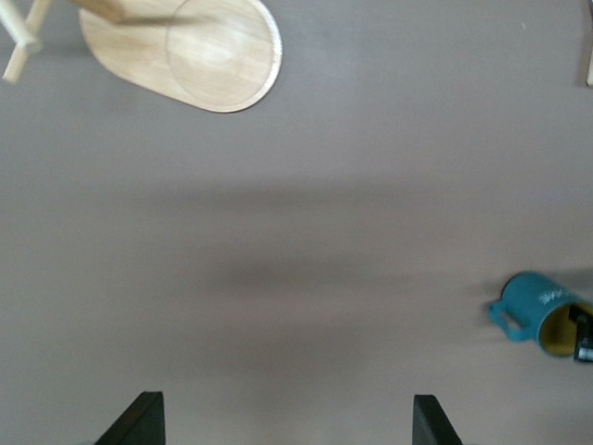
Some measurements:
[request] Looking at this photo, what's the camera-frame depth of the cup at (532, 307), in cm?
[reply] 50.2 centimetres, roughly.
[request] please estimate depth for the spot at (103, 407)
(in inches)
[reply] Close to 24.3 inches.
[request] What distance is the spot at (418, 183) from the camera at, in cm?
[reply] 53.5 centimetres or so.
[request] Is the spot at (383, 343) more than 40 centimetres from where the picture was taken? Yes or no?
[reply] yes
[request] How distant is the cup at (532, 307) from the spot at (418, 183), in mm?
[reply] Around 208 millimetres, point to point.
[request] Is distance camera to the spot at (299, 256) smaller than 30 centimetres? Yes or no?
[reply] no
